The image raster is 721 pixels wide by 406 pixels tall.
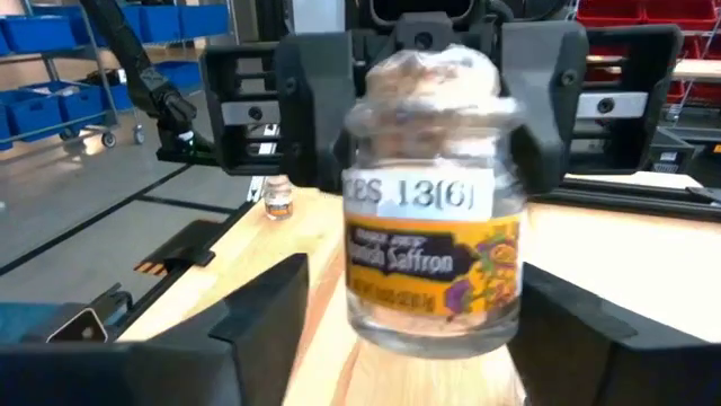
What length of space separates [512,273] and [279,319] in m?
0.050

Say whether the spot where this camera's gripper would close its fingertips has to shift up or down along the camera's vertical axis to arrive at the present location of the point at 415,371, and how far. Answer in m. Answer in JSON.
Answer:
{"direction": "down", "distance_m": 0.130}

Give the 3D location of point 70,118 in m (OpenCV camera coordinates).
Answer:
(-2.256, -0.660, 2.790)

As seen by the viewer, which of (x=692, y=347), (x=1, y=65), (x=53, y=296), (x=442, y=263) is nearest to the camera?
(x=692, y=347)

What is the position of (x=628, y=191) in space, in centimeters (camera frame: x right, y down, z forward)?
(44.5, -2.2, 60.2)

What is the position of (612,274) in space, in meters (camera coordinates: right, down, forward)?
(0.306, 0.086, 0.440)

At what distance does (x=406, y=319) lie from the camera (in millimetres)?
74

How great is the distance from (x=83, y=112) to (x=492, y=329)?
3681mm

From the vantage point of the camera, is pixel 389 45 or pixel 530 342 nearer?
pixel 530 342

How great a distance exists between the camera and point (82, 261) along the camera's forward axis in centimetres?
172.6

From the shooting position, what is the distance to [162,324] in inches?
14.37

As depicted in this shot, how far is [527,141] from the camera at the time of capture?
0.269 ft

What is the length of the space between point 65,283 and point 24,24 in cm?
186.9

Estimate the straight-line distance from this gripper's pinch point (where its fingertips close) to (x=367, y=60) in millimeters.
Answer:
89

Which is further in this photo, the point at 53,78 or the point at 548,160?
the point at 53,78

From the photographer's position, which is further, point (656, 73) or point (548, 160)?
point (656, 73)

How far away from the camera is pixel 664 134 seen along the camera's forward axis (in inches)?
79.81

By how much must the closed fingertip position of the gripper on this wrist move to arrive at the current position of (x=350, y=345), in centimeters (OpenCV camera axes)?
(-2.1, 11.6, 23.6)

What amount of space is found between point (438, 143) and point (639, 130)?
4.82 inches

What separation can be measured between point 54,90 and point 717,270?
3.810 metres

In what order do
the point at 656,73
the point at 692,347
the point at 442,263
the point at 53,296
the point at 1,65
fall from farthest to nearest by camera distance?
1. the point at 1,65
2. the point at 53,296
3. the point at 656,73
4. the point at 442,263
5. the point at 692,347

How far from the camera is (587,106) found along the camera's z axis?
13.9 cm

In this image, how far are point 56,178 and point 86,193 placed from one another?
1.314 ft

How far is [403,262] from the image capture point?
7.1cm

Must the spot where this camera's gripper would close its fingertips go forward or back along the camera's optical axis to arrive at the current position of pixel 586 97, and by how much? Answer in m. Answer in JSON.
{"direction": "forward", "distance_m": 0.029}

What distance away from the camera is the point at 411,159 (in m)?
0.069

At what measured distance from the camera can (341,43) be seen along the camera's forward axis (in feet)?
0.428
